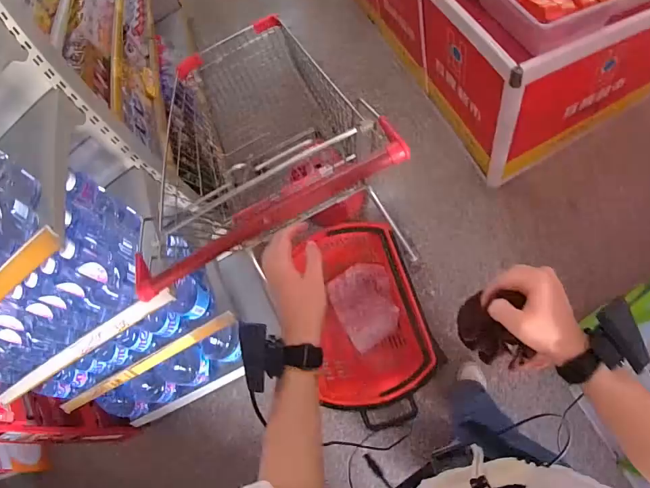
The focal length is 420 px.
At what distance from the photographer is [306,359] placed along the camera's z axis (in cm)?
41.5

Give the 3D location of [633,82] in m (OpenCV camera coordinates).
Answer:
(1.118, -0.591, 1.137)

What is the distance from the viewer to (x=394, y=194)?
1547 mm

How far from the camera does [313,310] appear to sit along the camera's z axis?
0.433 meters

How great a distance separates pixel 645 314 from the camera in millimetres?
554

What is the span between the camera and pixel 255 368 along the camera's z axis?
402 mm

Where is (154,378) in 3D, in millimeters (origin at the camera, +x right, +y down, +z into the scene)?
(-541, 414, 1157)

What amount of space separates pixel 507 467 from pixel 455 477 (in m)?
0.067

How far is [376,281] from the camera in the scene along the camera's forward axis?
1419 millimetres

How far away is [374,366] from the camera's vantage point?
4.132ft

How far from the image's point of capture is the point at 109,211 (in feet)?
2.590

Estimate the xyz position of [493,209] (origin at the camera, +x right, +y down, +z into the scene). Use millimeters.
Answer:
(602, -120, 1406)

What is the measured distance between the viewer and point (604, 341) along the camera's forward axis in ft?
0.941
